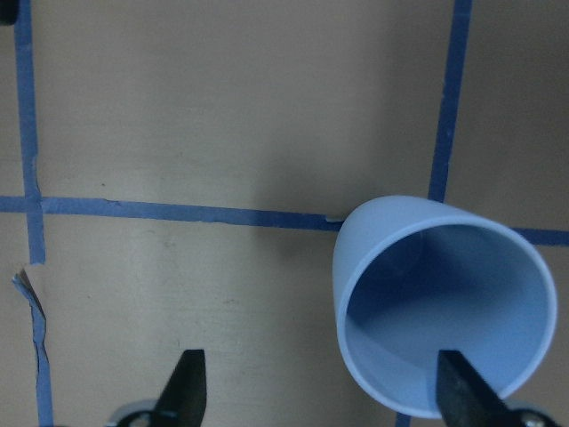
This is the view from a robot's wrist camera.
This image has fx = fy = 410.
Aiming the tool tip at the cup without moving forward requires 70 millimeters right and 13 millimeters up.
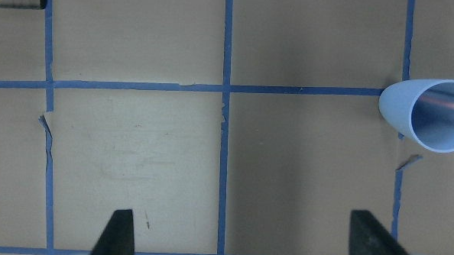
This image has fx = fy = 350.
Aiming the tool tip at the cup located at (x=409, y=99) without moving forward requires 198 millimeters right and 24 millimeters up.
